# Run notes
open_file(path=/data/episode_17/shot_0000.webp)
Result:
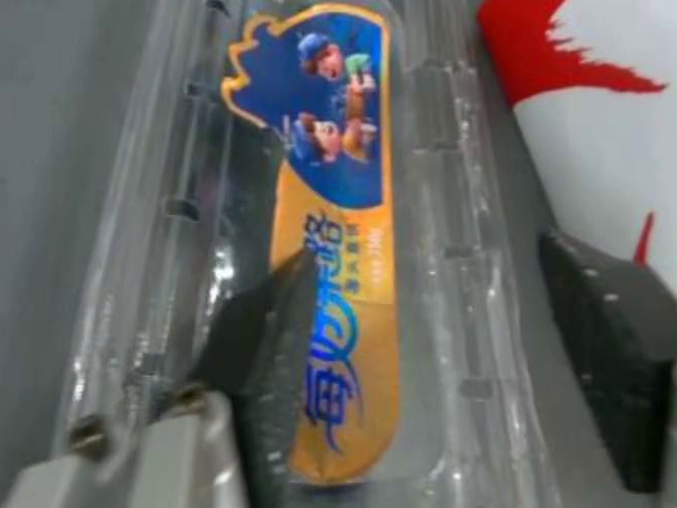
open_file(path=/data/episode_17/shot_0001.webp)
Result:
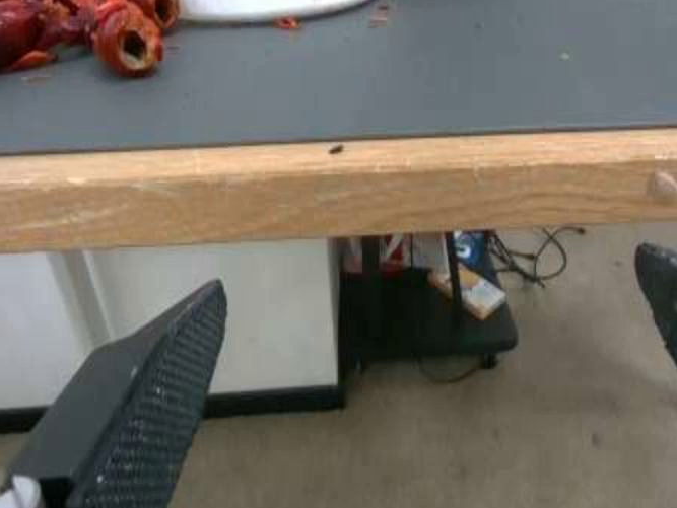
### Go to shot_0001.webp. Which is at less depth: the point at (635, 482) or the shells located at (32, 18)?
The shells located at (32, 18).

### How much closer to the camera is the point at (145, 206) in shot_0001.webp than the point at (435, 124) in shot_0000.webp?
0.086 meters.

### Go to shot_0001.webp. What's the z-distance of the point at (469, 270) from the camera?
~1.364 meters.

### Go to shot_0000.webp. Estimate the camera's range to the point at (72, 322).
~0.144 meters.

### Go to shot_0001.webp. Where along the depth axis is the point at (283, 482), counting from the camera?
~1.021 meters.

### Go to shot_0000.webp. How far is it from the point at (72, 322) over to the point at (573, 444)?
~0.203 meters.

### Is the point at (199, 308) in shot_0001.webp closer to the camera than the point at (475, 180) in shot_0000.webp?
Yes.

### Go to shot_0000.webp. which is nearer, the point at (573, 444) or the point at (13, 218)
The point at (13, 218).

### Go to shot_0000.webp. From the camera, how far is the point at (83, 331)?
~0.145 meters.

